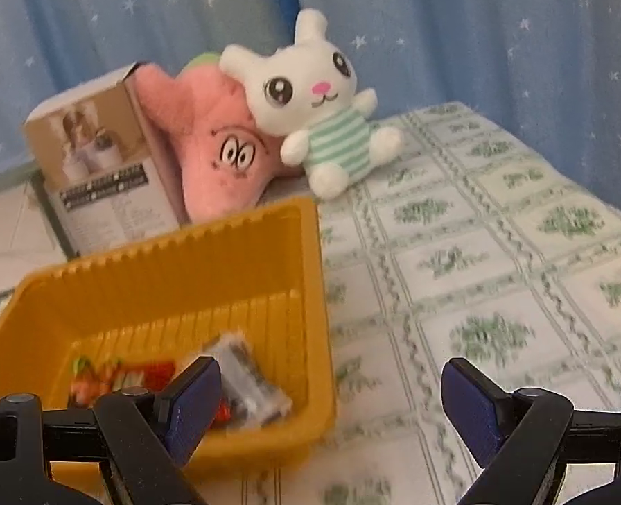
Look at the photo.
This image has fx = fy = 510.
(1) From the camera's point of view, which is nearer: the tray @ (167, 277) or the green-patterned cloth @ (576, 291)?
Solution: The green-patterned cloth.
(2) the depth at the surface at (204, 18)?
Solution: 66.4 cm.
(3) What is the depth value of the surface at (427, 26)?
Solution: 65.9 cm.
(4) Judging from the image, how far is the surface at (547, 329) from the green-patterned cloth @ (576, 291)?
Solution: 4.2 cm.
